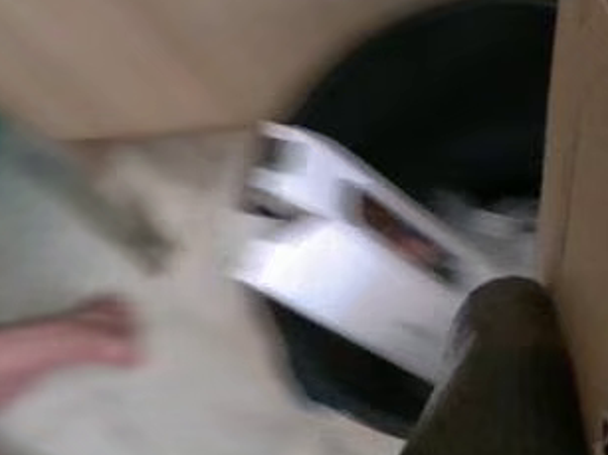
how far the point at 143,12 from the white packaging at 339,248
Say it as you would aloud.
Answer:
twenty-seven centimetres
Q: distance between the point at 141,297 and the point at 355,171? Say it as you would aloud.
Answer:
forty centimetres
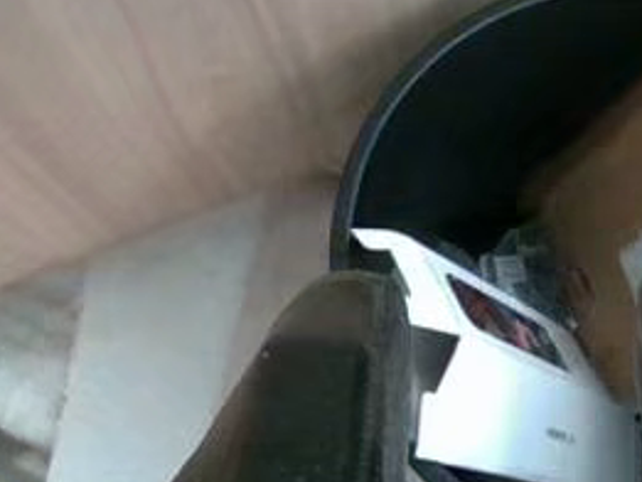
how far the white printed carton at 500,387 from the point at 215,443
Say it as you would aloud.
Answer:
forty-three centimetres
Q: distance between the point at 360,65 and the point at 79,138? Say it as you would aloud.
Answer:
sixteen centimetres
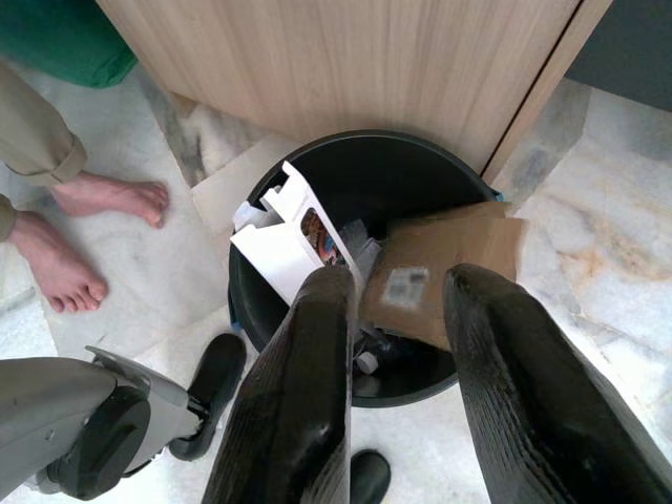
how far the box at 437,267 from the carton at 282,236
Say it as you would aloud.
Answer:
eighteen centimetres
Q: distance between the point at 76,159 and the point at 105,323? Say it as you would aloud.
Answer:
twenty-eight centimetres
